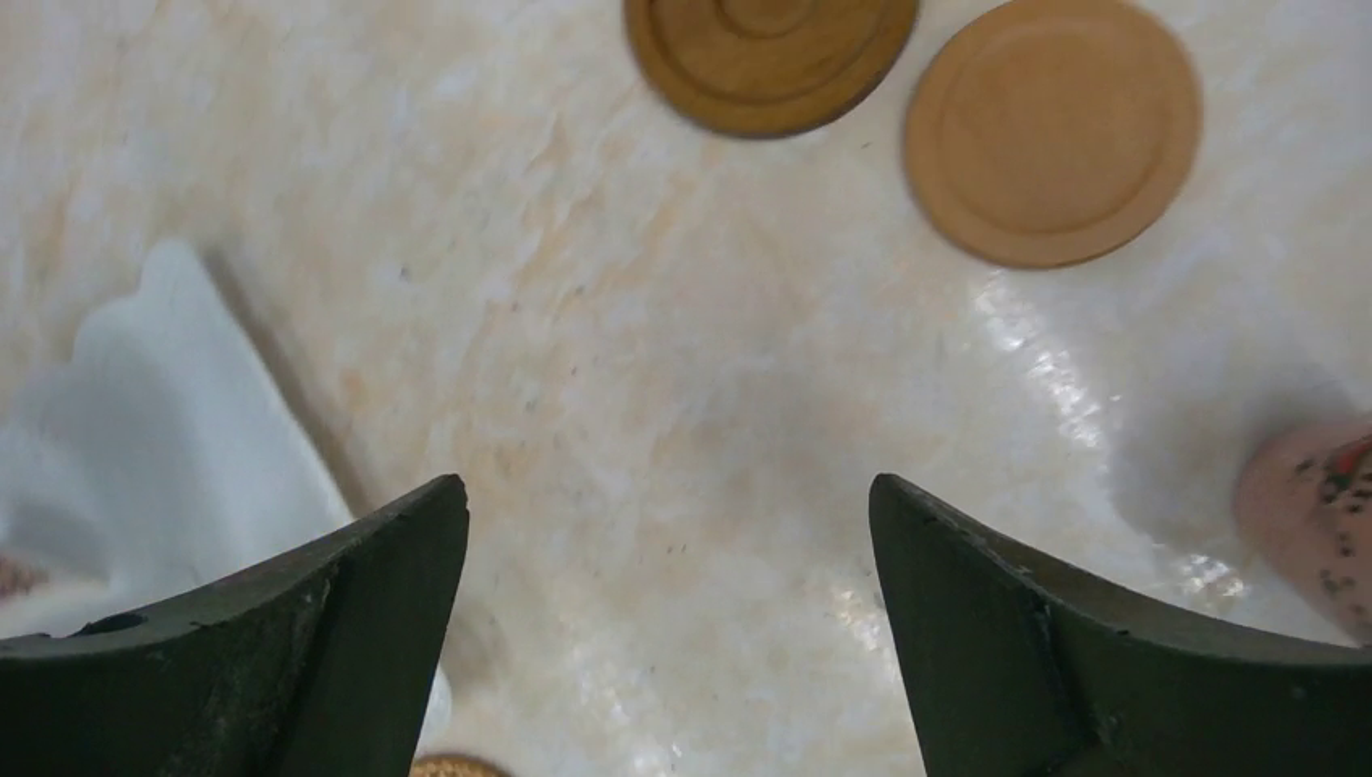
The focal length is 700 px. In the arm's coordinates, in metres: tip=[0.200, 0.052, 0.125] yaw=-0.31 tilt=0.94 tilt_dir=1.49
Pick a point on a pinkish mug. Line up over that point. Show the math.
Pinkish mug: pixel (1319, 502)
Spot straight below the gripper: (768, 458)
Gap right in the image ≈ 0.141 m
Gap up in the image ≈ -0.005 m
Image right, in the arm's axes = (cos(yaw), sin(yaw)) = (cos(-0.31), sin(-0.31)) = (0.952, -0.305)
Image up, in the arm's axes = (-sin(yaw), cos(yaw)) = (0.305, 0.952)
Move = gap right × image right + gap up × image up = 0.141 × (0.952, -0.305) + (-0.005) × (0.305, 0.952) = (0.133, -0.048) m
New position = tip + move = (0.200, 0.052) + (0.133, -0.048) = (0.333, 0.004) m
Distance to move = √(0.133² + (-0.048)²) = 0.141 m
Already lined up (within 0.02 m)? 0.141 ≥ 0.02, so no
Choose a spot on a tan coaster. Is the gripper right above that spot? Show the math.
Tan coaster: pixel (1052, 130)
Spot straight below the gripper: (768, 458)
Gap right in the image ≈ 0.098 m
Gap up in the image ≈ 0.111 m
Image right, in the arm's axes = (cos(yaw), sin(yaw)) = (cos(-0.31), sin(-0.31)) = (0.952, -0.305)
Image up, in the arm's axes = (-sin(yaw), cos(yaw)) = (0.305, 0.952)
Move = gap right × image right + gap up × image up = 0.098 × (0.952, -0.305) + 0.111 × (0.305, 0.952) = (0.127, 0.076) m
New position = tip + move = (0.200, 0.052) + (0.127, 0.076) = (0.327, 0.128) m
Distance to move = √(0.127² + 0.076²) = 0.148 m
Lined up (within 0.02 m)? 0.148 ≥ 0.02, so no
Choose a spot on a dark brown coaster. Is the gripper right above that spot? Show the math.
Dark brown coaster: pixel (769, 50)
Spot straight below the gripper: (768, 458)
Gap right in the image ≈ 0.003 m
Gap up in the image ≈ 0.149 m
Image right, in the arm's axes = (cos(yaw), sin(yaw)) = (cos(-0.31), sin(-0.31)) = (0.952, -0.305)
Image up, in the arm's axes = (-sin(yaw), cos(yaw)) = (0.305, 0.952)
Move = gap right × image right + gap up × image up = 0.003 × (0.952, -0.305) + 0.149 × (0.305, 0.952) = (0.048, 0.141) m
New position = tip + move = (0.200, 0.052) + (0.048, 0.141) = (0.248, 0.193) m
Distance to move = √(0.048² + 0.141²) = 0.149 m
Lined up (within 0.02 m)? 0.149 ≥ 0.02, so no
